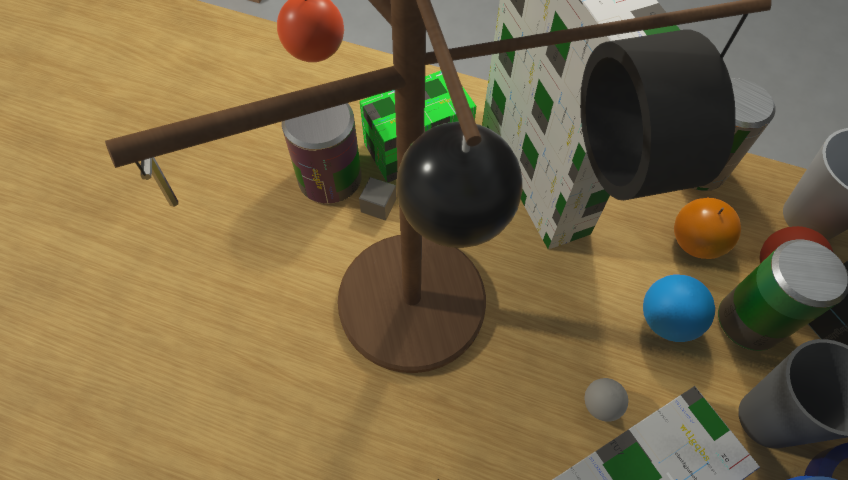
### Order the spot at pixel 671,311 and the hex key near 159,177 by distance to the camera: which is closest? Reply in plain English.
Closer: the hex key near 159,177

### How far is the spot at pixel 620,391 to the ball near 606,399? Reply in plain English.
Just about 1.6 cm.

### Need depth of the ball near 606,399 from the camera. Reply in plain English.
Close to 57.8 cm.

